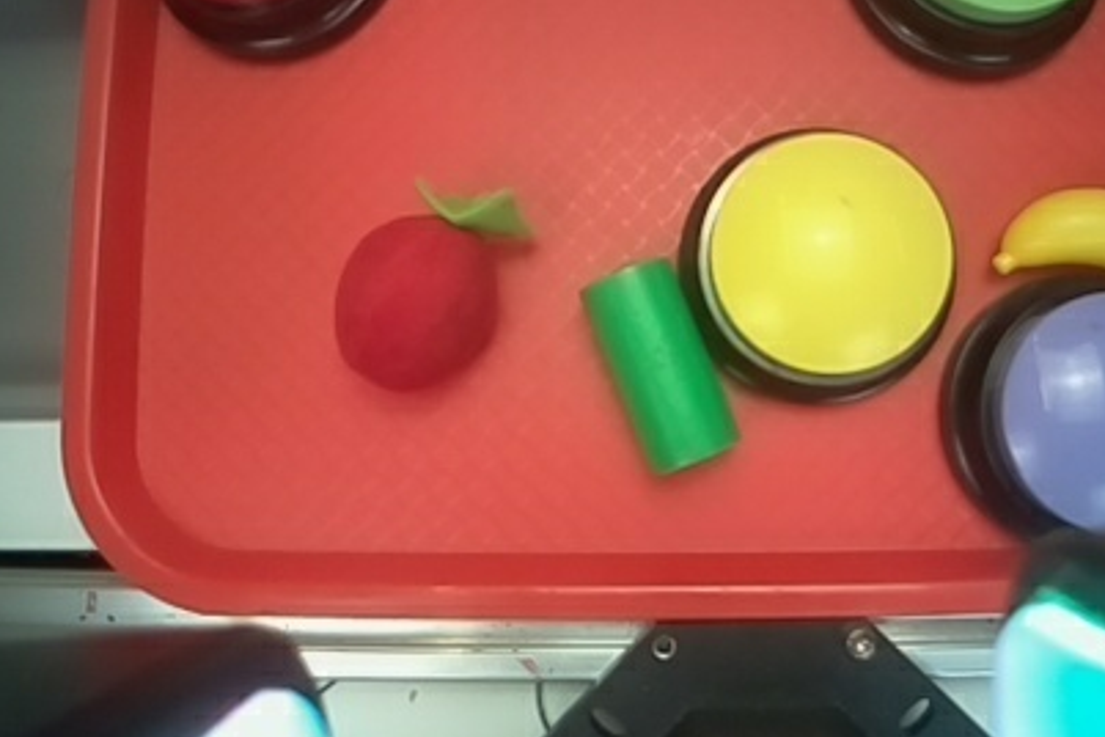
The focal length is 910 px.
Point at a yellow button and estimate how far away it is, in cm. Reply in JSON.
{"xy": [823, 251], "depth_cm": 25.7}
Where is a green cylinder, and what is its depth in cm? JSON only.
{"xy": [658, 369], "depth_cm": 26.5}
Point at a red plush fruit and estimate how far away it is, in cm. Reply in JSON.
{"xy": [419, 303], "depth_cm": 25.6}
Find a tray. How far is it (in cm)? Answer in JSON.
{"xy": [529, 562], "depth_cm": 27.7}
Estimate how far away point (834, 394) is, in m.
0.272
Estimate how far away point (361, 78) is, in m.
0.292
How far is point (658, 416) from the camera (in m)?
0.266
